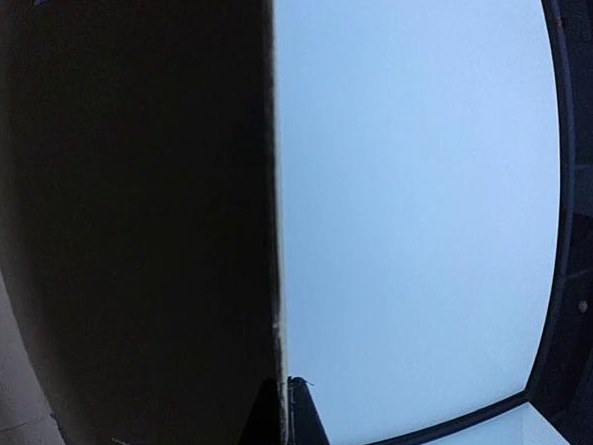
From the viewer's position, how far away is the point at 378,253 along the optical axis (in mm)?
618

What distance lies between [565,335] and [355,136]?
0.929 metres

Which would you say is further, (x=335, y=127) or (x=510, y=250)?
(x=510, y=250)

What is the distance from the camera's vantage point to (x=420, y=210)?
612mm

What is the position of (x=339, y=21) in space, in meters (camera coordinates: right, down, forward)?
(0.078, -0.349, 0.523)

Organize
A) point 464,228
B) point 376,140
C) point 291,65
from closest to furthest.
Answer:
point 291,65, point 376,140, point 464,228

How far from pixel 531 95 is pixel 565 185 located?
0.753 feet

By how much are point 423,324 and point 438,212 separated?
0.240 meters

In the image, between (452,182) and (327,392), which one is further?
(327,392)

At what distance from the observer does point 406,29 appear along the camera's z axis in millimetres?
540

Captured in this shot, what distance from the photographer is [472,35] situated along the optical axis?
547 mm

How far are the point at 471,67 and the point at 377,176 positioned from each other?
0.298 metres

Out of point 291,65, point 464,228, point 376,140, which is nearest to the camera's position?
point 291,65

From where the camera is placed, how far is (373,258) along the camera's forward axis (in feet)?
2.029

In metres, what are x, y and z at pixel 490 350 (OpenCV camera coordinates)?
(0.485, 0.319, 0.718)

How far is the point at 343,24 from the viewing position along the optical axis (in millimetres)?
525

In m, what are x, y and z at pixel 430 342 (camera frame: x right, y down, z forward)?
(0.296, 0.263, 0.681)

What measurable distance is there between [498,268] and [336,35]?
583 mm

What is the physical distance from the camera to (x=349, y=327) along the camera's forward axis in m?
0.642

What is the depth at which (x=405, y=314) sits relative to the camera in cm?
65.5

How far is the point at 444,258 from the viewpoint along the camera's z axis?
25.19 inches

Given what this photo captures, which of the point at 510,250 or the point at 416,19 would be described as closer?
the point at 416,19

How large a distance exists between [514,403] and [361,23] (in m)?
1.008
